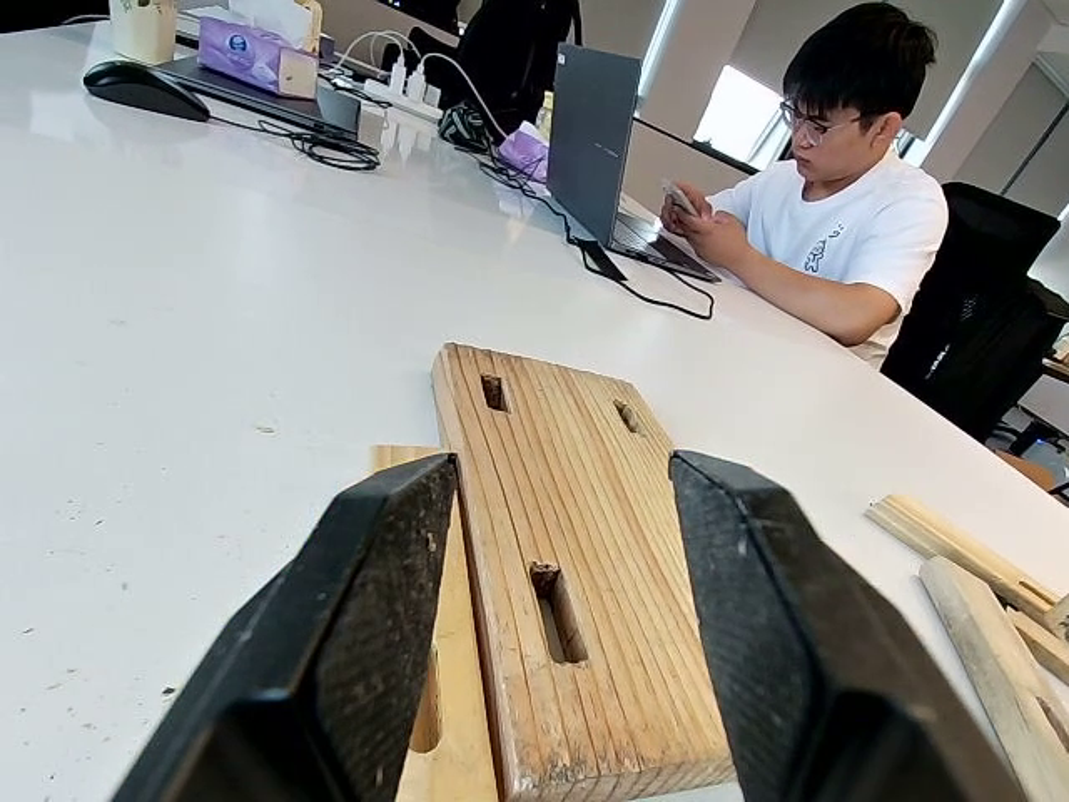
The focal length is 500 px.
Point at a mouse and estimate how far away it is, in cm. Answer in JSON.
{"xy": [147, 87], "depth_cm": 49.8}
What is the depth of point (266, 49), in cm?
66.7
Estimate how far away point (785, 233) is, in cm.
105.6
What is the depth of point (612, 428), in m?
0.29
